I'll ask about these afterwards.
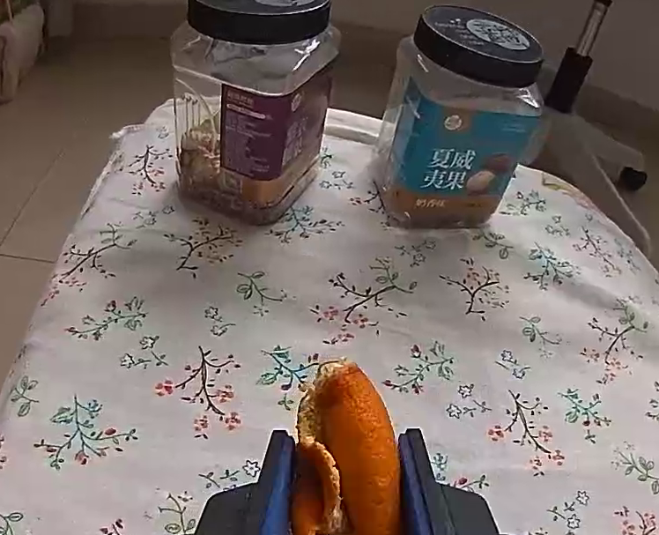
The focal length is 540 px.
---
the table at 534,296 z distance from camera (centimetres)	39.3
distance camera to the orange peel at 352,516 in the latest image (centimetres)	9.8
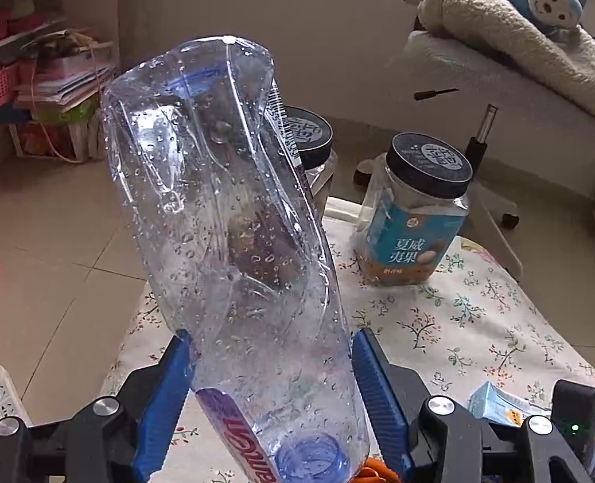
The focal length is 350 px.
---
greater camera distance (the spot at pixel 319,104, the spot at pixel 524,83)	spot at pixel 319,104
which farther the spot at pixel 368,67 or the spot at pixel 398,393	spot at pixel 368,67
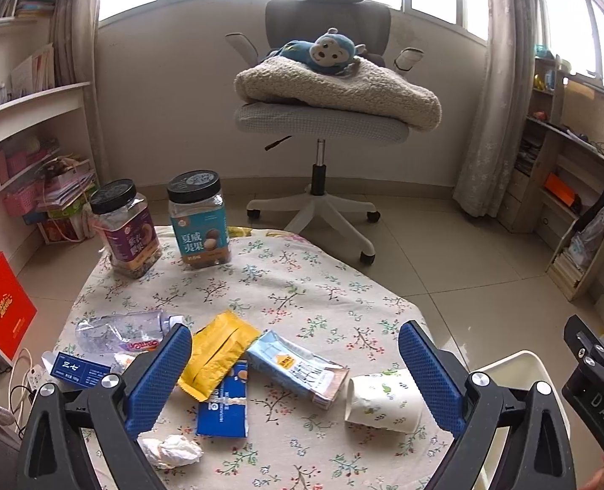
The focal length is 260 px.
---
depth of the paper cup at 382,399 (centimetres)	22.8
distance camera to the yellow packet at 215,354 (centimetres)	27.5
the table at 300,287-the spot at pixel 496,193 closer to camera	table at 300,287
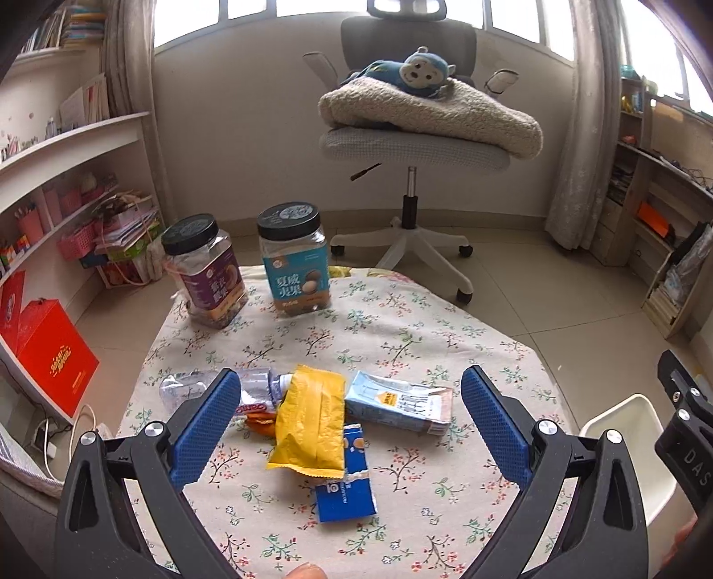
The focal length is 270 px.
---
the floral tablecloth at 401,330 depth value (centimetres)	39.4
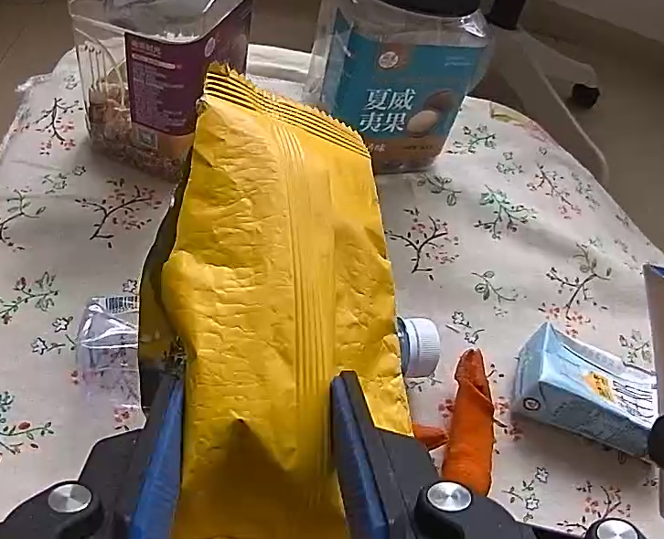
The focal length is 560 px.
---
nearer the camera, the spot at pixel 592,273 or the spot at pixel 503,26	spot at pixel 592,273
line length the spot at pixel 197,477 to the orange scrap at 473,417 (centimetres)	21.0
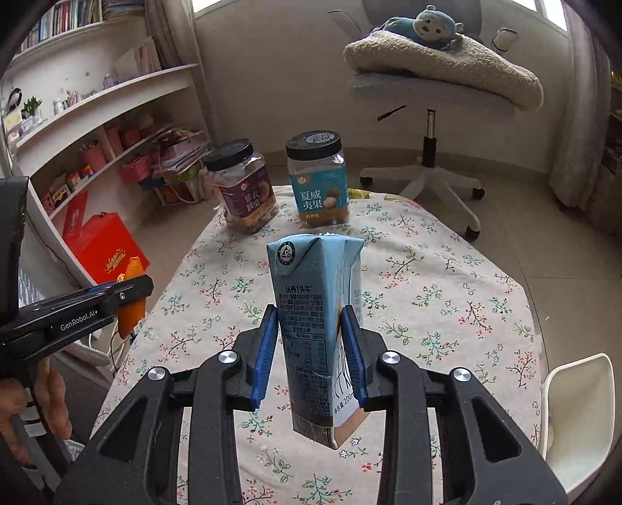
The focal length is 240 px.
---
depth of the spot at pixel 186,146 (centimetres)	101.4
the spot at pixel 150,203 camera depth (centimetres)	122.5
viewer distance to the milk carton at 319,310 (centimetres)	10.2
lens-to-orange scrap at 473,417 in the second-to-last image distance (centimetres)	28.6
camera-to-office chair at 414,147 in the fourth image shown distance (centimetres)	52.9
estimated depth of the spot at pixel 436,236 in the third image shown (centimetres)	109.8
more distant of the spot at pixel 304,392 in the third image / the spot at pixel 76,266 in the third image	spot at pixel 76,266 in the third image
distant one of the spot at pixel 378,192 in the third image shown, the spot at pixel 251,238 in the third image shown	spot at pixel 378,192 in the third image shown
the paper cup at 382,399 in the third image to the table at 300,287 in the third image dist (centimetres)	23.1
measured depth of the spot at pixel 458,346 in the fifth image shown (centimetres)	33.5
